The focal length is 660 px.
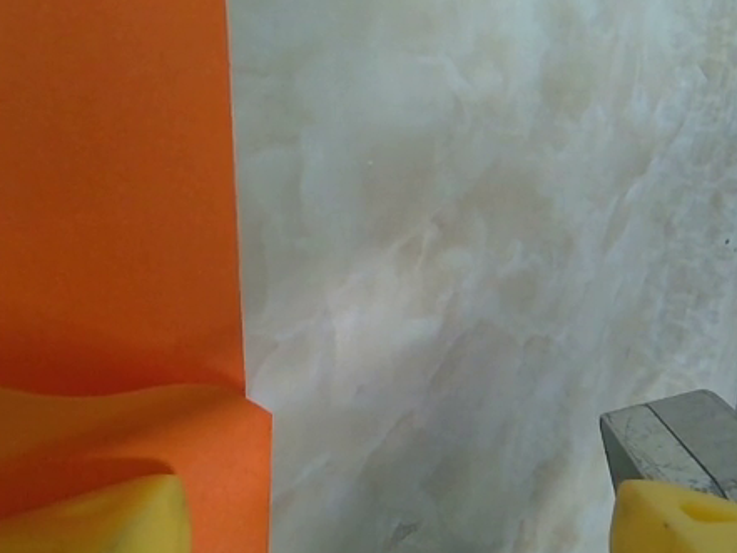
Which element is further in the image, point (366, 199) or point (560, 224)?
point (560, 224)

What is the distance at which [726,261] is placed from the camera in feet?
1.250

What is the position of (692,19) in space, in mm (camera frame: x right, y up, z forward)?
(128, 102, 252)

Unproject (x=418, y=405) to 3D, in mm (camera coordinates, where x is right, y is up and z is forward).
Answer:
(12, -29, 150)

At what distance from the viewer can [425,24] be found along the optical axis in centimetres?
12.6

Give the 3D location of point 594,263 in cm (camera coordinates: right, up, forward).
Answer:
(7.5, 0.4, 21.6)

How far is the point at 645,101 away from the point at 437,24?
13.0 centimetres

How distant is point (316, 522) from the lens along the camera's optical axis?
13.0 cm

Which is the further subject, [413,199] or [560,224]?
[560,224]

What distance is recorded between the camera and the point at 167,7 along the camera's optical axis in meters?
0.084

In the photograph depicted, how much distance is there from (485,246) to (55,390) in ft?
0.344

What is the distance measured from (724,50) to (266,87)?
278 millimetres

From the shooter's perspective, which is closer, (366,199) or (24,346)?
(24,346)

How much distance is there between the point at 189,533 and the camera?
0.323 ft

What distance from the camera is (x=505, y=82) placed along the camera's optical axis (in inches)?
6.01

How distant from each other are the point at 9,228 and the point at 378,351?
7.7 cm

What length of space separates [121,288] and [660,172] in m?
0.229

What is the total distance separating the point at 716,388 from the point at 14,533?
0.450m

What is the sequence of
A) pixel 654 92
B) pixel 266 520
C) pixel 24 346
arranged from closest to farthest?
pixel 24 346
pixel 266 520
pixel 654 92

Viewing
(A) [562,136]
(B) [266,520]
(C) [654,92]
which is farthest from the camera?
(C) [654,92]

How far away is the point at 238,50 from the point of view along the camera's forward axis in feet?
0.313

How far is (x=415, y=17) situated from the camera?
0.124 metres

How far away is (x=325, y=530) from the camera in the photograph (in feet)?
0.434
